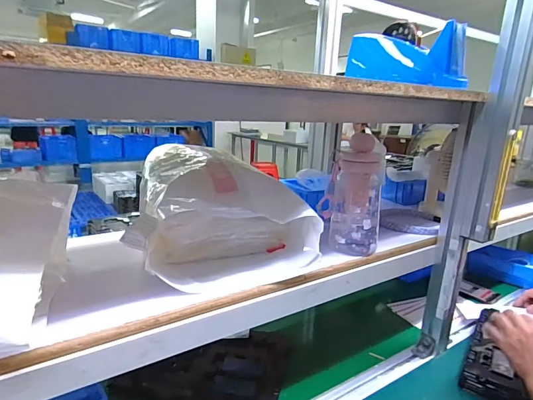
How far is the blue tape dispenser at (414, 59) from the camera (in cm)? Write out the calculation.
Edges: (350, 45), (465, 57)
Real span ≈ 20.6 cm
Span in the image = √((465 − 350)² + (57 − 45)²) = 116 px
Focal length ≈ 370 px
Distance = focal length × real span ÷ span in the image = 370 × 20.6 ÷ 116 = 65.7 cm
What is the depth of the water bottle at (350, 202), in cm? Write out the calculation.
Edges: (359, 131), (347, 255)
Real span ≈ 20.2 cm
Span in the image = √((359 − 347)² + (255 − 131)²) = 125 px
Distance = focal length × real span ÷ span in the image = 370 × 20.2 ÷ 125 = 59.8 cm
